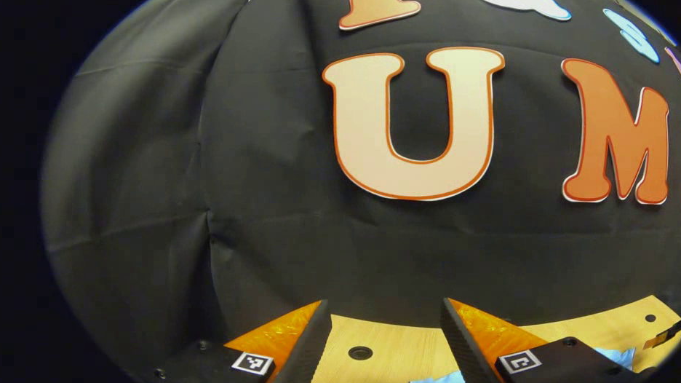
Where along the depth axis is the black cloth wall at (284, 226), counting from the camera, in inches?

About 20.7 inches

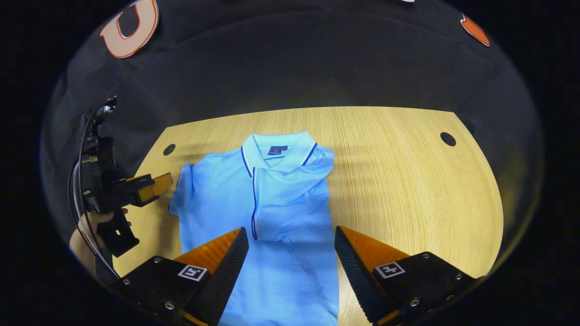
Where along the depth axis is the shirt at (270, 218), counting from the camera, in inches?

About 10.4 inches

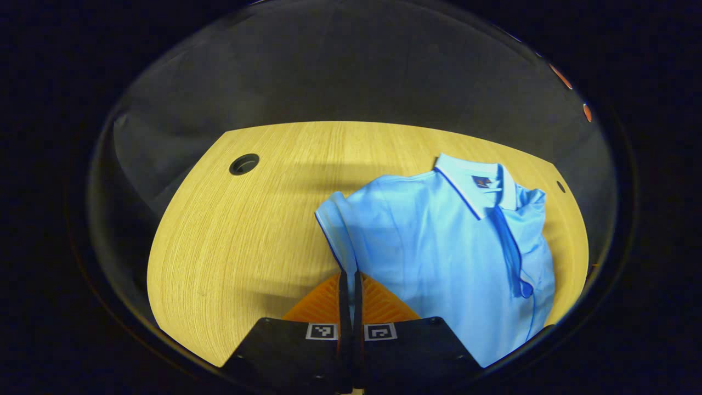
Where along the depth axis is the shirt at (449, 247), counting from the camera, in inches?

About 6.8 inches

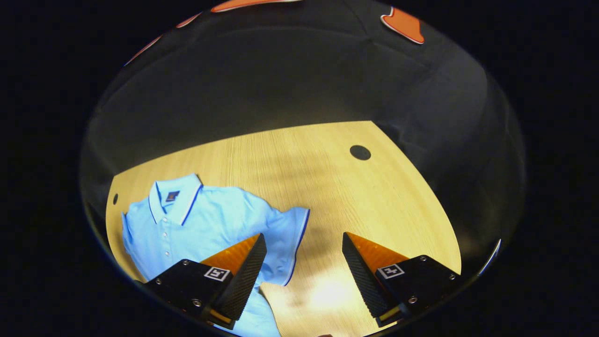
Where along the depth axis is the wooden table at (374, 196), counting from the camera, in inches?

About 9.7 inches

